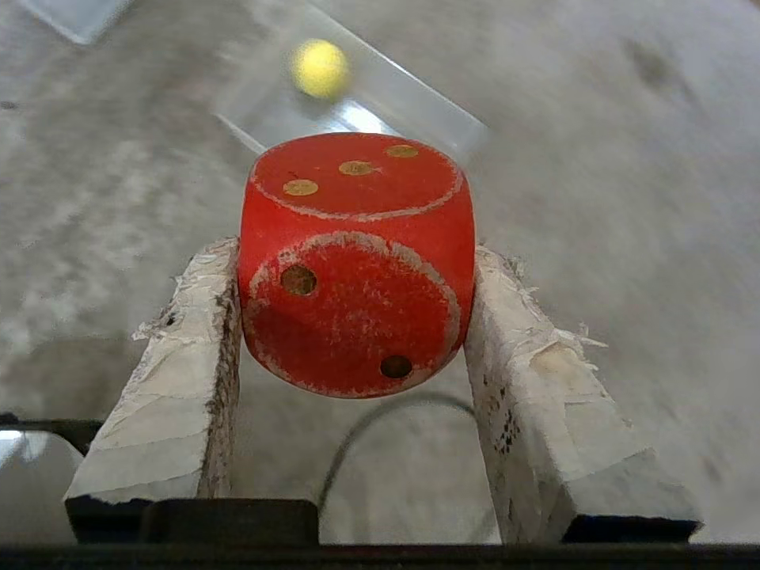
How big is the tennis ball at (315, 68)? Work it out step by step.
True span ≈ 7.2 cm
Opposite edges: (292, 64), (349, 74)
Span in pixels = sqrt((349 - 292)^2 + (74 - 64)^2) = 58 px
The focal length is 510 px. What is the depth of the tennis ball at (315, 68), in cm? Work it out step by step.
Depth = focal length * true span / span in pixels = 510 * 7.2 / 58 = 63.3 cm
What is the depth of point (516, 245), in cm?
62.4
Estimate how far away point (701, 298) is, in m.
0.602
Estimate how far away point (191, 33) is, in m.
0.697
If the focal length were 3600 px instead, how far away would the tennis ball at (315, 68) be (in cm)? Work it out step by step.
Depth = focal length * true span / span in pixels = 3600 * 7.2 / 58 = 446.9 cm
